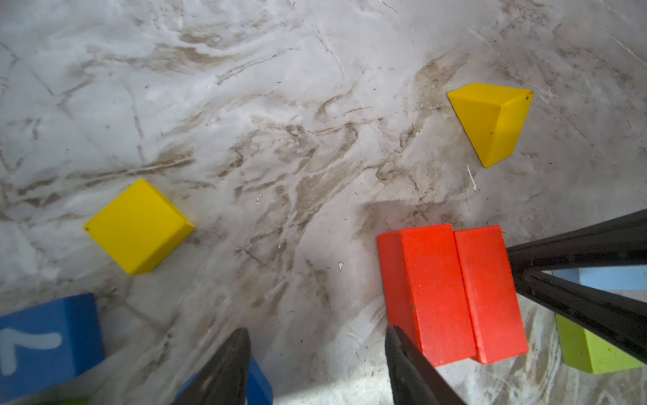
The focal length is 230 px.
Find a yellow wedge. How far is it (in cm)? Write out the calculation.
Position in the image: (491, 122)
Opposite edges: (484, 84), (516, 144)
Size in pixels = sqrt((516 - 484)**2 + (144 - 84)**2) = 68 px
Physical size ~ 4.5 cm
Distance from the camera = focal length * physical size / size in pixels = 230 * 4.5 / 68 = 15.2 cm
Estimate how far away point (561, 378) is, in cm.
14.8
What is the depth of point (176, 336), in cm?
11.2
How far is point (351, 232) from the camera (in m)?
0.14
